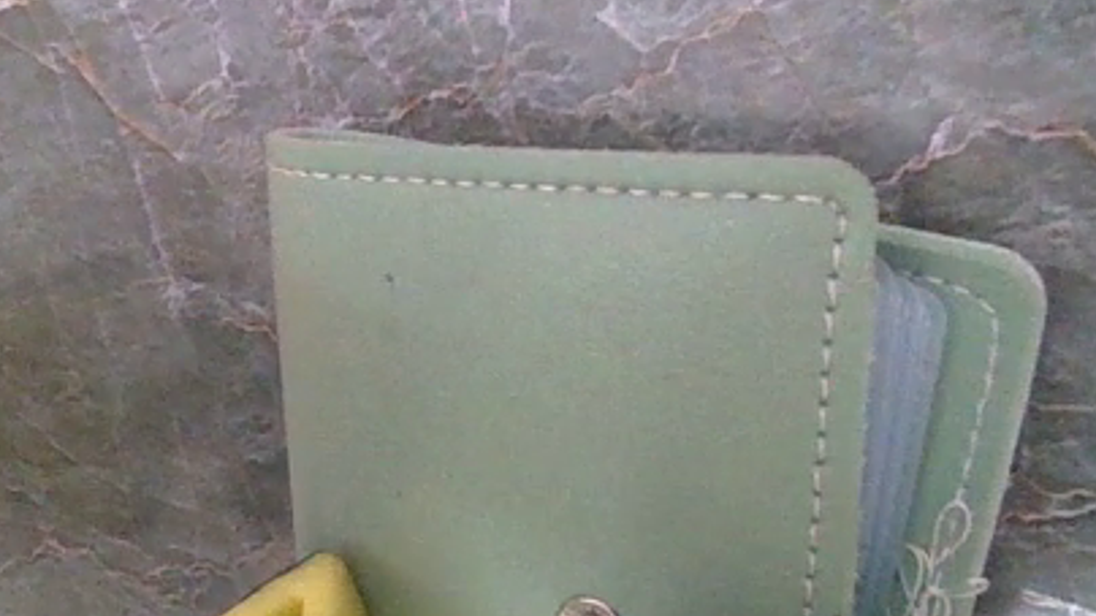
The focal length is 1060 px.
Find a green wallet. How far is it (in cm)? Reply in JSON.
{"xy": [581, 373], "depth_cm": 9.8}
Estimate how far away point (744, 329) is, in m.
0.087
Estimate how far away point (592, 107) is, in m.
0.113
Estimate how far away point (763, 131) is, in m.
0.105
